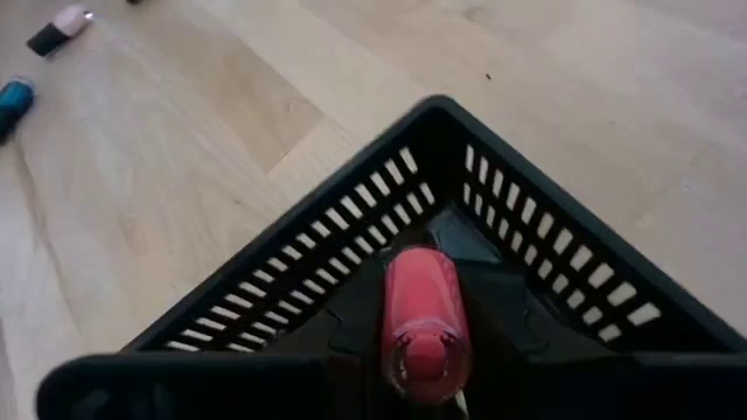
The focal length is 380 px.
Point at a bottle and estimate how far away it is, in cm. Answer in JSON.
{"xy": [426, 349], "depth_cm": 7.0}
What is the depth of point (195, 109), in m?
0.253
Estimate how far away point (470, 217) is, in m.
0.157
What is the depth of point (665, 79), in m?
0.162
